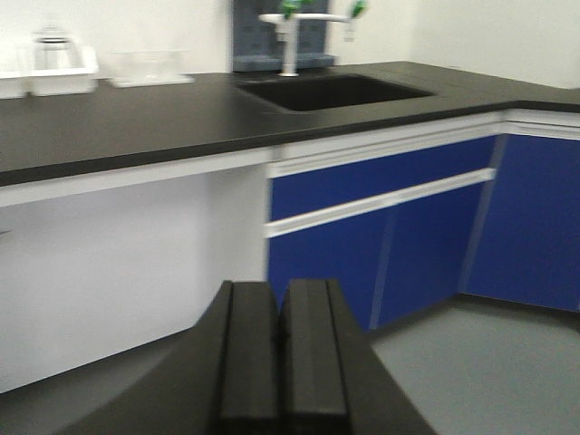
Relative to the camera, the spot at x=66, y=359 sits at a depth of 1.26 meters.
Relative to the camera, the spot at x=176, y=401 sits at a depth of 0.07 meters.
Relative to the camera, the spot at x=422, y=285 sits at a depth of 1.45 meters.
